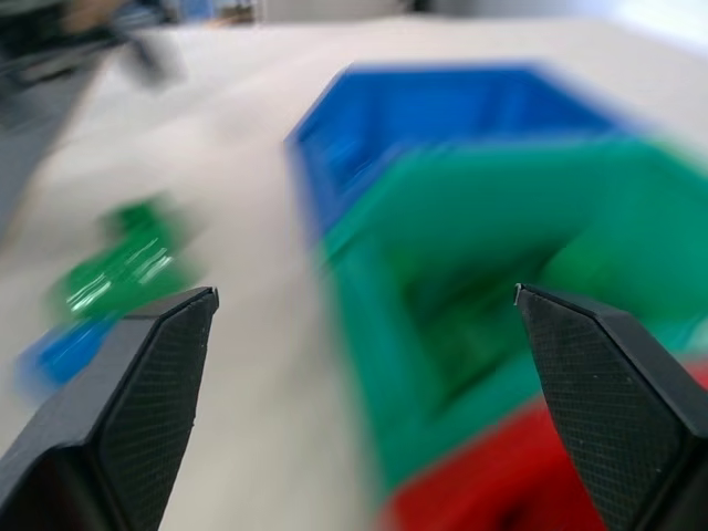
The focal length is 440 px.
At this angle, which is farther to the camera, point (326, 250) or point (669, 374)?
point (326, 250)

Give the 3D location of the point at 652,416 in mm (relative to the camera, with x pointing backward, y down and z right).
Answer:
(-60, 21, 43)

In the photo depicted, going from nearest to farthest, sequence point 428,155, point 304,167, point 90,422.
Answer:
1. point 90,422
2. point 428,155
3. point 304,167

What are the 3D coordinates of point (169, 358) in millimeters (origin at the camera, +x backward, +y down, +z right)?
(-74, 16, -30)

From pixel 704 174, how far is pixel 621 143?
37mm

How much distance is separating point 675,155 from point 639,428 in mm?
197

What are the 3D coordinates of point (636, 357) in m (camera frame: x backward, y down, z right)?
(-0.066, 0.014, 0.044)

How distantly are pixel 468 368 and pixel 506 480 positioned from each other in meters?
0.080

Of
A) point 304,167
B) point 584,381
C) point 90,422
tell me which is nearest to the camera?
point 90,422

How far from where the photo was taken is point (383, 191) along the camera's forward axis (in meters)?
0.187

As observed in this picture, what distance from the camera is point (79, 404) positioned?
0.058 m

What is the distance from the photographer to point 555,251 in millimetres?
236

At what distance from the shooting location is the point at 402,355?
6.06 inches

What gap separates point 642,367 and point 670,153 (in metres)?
0.194

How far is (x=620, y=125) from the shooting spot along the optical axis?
227mm

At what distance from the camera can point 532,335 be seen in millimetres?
97

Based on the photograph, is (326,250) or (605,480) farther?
(326,250)

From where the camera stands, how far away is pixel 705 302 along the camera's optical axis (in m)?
0.191

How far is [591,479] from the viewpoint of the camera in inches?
2.89

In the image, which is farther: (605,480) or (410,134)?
(410,134)

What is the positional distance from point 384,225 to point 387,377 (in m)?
0.070

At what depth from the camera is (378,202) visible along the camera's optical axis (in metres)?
0.188
